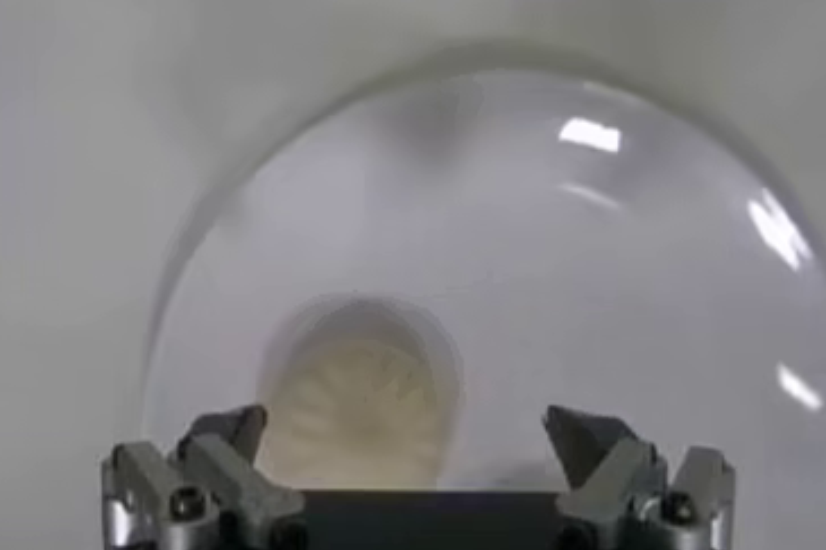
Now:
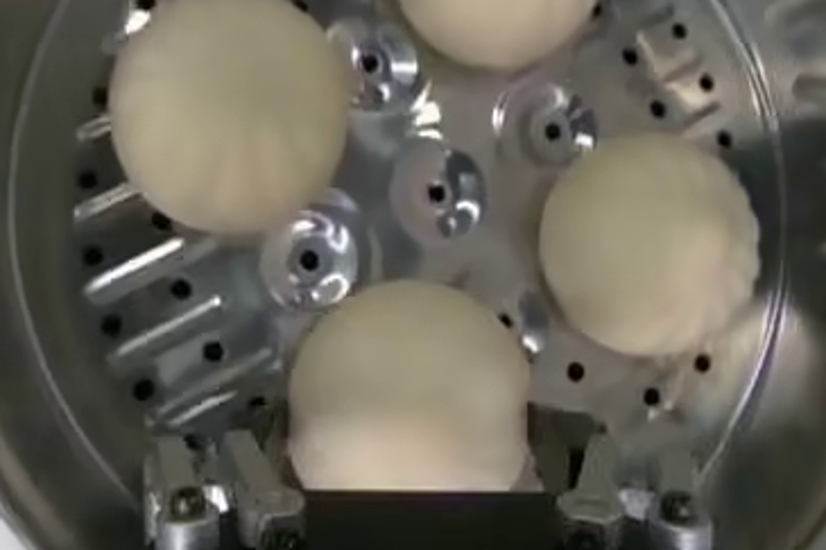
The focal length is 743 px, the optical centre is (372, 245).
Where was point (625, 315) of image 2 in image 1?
out of view
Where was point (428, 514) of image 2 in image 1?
on the gripper
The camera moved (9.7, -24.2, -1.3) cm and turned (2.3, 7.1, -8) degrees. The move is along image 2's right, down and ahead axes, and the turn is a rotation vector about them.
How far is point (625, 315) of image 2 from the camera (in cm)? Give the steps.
Match in image 1: out of view, so can't triangulate
Depth ≈ 23.8 cm
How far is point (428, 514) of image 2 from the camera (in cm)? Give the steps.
Match in image 1: it moves with the camera, so can't triangulate
Depth ≈ 15.7 cm
